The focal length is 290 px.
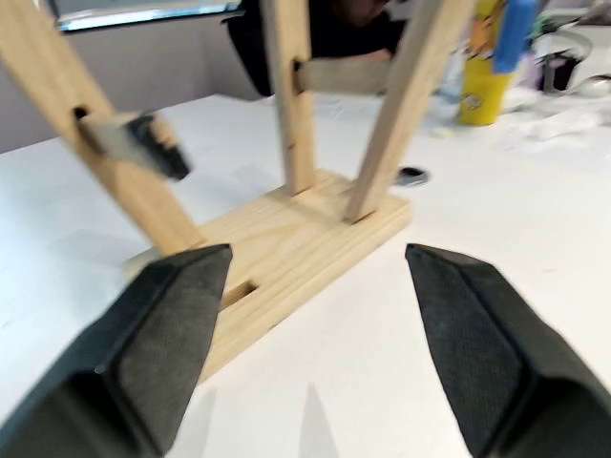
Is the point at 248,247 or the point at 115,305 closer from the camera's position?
the point at 115,305

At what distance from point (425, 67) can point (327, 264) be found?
14.7cm

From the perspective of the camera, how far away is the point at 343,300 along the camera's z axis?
231 millimetres

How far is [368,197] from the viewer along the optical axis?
247mm

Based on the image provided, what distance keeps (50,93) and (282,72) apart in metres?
0.163

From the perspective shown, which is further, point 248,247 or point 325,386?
point 248,247

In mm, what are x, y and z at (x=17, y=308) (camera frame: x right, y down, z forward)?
(-255, 57, 250)

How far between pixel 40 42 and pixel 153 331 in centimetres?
17.0

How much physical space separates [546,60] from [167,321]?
879mm

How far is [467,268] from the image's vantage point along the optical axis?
7.0 cm

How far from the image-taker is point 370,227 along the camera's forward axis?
0.860 feet

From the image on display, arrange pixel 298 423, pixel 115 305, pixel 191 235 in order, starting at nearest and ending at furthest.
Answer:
pixel 115 305 → pixel 298 423 → pixel 191 235

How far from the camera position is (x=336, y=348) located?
0.199 meters

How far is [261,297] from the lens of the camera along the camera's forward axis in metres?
0.212

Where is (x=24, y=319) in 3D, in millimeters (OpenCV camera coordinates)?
(-239, 64, 240)

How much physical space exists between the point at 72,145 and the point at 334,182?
0.236 meters

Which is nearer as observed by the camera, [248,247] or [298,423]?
[298,423]

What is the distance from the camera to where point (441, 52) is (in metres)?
0.177

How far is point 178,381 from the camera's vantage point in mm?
68

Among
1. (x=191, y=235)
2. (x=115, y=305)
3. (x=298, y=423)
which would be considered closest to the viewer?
(x=115, y=305)

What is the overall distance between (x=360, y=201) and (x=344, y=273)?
0.209 ft

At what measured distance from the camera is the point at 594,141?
1.367 feet

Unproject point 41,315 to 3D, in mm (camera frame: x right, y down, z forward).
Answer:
(-226, 61, 243)
